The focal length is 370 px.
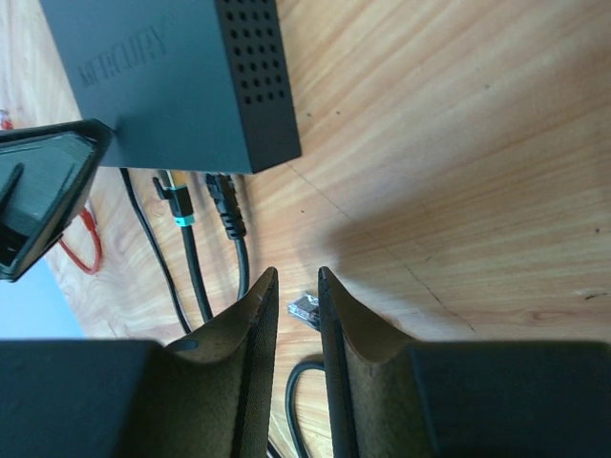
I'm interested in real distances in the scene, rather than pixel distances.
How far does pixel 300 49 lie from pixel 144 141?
91 mm

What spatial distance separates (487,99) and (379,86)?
3.1cm

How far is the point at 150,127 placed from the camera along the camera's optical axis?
0.16m

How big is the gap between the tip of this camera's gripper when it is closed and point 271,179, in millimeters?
43

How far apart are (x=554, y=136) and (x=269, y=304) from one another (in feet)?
0.27

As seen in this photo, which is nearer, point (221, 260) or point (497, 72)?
point (497, 72)

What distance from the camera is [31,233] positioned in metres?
0.19

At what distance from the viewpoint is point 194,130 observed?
139 millimetres

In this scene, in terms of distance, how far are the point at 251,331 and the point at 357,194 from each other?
0.214ft

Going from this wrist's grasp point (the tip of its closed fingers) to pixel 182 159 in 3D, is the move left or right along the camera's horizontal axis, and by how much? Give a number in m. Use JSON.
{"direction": "left", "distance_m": 0.048}

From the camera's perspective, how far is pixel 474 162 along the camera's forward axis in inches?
3.84

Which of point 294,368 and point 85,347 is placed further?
point 294,368

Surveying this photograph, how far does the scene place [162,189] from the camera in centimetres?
19.2

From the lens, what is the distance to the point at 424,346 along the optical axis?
3.5 cm

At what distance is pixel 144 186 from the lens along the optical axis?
25.9 cm

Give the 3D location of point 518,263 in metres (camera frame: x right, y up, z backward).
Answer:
(0.059, -0.010, -0.099)

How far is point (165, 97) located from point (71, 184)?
0.08m

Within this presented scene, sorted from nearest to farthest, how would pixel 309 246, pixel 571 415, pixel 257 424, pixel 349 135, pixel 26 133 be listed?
pixel 571 415 → pixel 257 424 → pixel 349 135 → pixel 309 246 → pixel 26 133

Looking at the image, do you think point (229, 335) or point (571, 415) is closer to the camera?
point (571, 415)

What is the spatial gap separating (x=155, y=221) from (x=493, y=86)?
23.9cm

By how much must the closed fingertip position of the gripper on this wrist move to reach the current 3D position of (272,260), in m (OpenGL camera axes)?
(-0.013, 0.004, -0.032)

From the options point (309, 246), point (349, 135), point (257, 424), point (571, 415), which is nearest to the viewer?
point (571, 415)

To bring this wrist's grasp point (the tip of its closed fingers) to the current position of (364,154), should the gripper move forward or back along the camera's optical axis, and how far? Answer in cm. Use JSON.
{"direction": "back", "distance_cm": 2.8}

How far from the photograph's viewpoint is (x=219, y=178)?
0.16 metres

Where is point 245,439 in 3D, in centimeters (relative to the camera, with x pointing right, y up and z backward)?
(-1.1, -4.2, -7.3)

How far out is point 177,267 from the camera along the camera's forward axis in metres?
0.27

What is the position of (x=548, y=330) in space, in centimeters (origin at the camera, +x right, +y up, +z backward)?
(6.8, -2.8, -10.0)
